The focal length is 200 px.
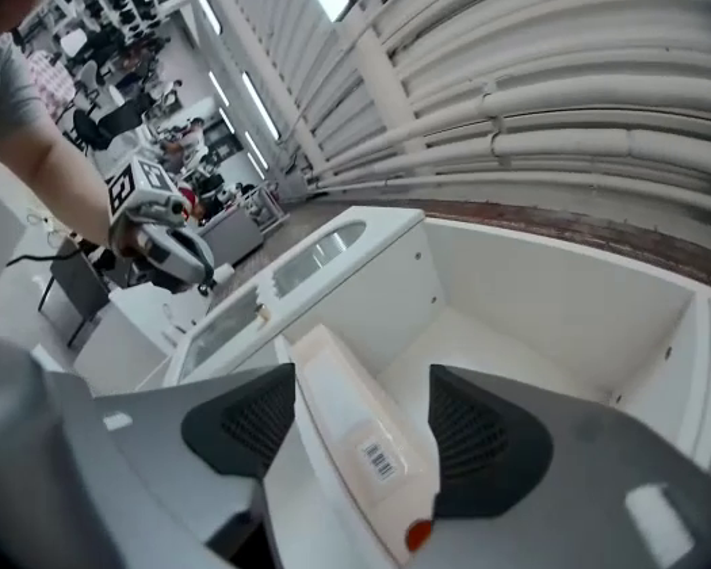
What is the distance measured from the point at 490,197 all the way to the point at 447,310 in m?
0.752

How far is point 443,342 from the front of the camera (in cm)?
41.9

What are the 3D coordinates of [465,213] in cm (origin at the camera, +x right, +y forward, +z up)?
(53.3, 87.5, 34.1)

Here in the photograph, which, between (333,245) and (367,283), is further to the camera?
(333,245)

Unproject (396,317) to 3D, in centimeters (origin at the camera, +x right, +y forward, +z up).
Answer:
(7.9, 39.5, -6.6)

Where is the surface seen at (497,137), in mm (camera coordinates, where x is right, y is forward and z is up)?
(549, 567, 562)

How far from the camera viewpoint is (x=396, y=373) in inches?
16.35

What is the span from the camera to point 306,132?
2488 mm

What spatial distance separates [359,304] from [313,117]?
2975 millimetres

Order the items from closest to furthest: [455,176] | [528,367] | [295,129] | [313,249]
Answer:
[528,367] → [313,249] → [455,176] → [295,129]

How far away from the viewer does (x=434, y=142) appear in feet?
3.978

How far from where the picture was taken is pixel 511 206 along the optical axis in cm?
72.5

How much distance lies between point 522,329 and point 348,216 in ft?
1.549

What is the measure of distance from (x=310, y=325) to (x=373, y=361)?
0.530 feet

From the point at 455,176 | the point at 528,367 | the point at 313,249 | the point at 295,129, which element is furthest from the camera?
the point at 295,129

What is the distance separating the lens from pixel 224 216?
81.94 inches

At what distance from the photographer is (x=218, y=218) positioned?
2063 millimetres

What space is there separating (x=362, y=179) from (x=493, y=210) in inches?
45.88

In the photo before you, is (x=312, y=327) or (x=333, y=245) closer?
(x=312, y=327)

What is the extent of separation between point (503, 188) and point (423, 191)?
0.520m

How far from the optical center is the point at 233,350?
0.303 metres

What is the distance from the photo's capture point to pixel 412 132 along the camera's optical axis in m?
0.857

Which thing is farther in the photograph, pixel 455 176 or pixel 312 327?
pixel 455 176
